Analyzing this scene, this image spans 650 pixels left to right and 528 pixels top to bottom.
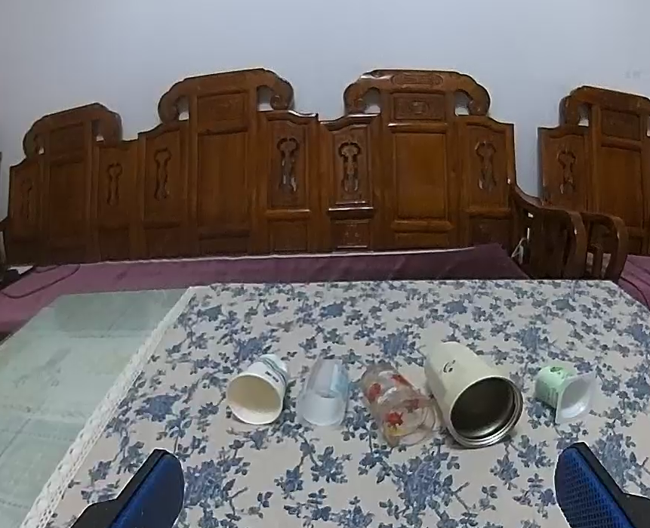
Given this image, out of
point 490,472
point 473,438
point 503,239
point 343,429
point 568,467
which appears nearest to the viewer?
point 568,467

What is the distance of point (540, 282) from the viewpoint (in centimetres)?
96.3

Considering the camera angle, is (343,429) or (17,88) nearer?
(343,429)

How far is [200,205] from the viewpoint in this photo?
66.48 inches

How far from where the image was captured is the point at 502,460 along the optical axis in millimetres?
452

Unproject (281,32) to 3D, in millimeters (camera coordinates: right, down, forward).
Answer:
(-178, -868, 1579)

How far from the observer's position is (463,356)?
53.2 centimetres

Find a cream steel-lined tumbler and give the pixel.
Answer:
[473, 402]

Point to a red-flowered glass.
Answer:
[399,411]

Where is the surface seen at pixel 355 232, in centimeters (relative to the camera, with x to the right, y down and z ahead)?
(10.8, -11.3, 164.3)

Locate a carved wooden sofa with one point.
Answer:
(295, 183)

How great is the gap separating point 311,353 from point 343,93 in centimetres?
119.2

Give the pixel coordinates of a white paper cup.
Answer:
(259, 390)

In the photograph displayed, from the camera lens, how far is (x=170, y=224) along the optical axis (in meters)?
1.705

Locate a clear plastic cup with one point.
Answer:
(324, 392)

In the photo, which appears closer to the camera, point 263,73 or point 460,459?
point 460,459

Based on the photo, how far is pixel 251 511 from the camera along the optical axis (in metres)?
0.408

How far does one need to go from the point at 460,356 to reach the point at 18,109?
2.155 m

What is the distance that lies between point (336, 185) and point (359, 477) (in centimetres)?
129.1

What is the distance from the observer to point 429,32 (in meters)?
1.534

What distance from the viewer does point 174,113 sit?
5.462 feet

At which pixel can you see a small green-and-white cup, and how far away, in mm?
(563, 390), 493 mm

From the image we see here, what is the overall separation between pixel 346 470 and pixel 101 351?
52.2cm
